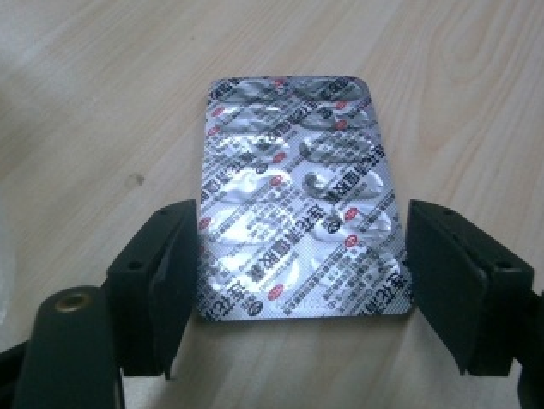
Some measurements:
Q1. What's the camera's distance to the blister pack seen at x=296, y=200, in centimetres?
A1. 9.6 centimetres.

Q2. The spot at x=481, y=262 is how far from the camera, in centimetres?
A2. 6.7 centimetres.

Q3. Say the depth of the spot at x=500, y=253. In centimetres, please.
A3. 6.8 centimetres.

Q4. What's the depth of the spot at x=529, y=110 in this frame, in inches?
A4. 5.5 inches.

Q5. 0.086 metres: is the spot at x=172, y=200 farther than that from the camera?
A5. Yes.

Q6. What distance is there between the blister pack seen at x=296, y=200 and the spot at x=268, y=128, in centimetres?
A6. 2.5 centimetres.

